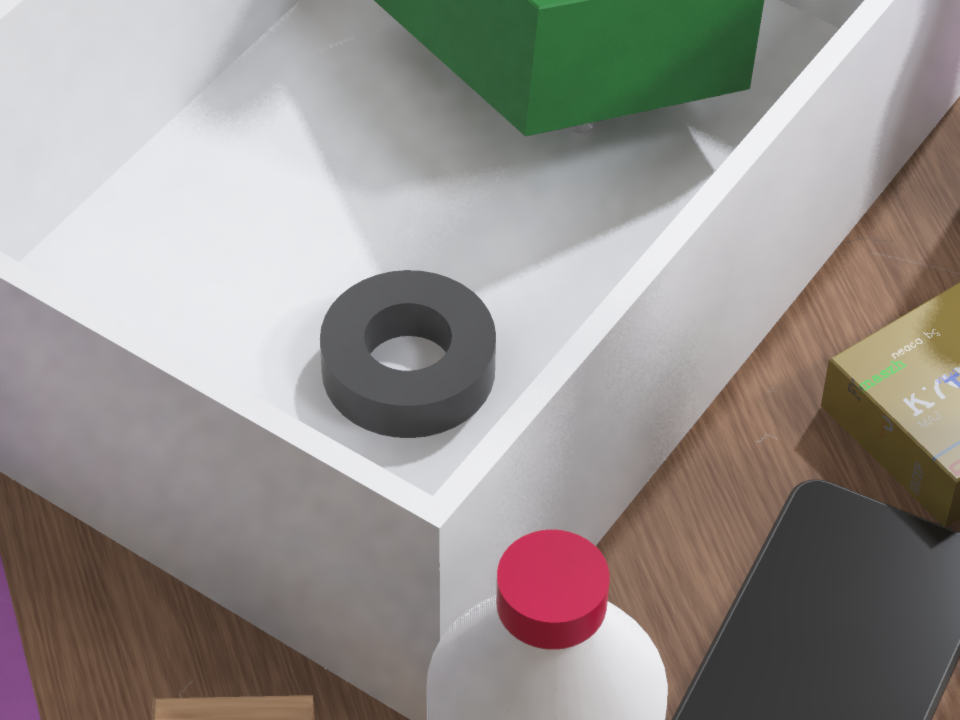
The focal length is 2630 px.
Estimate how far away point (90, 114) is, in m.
0.998
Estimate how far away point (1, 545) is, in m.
0.924
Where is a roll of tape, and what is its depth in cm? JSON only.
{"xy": [406, 391], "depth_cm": 94.1}
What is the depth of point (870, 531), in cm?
92.1
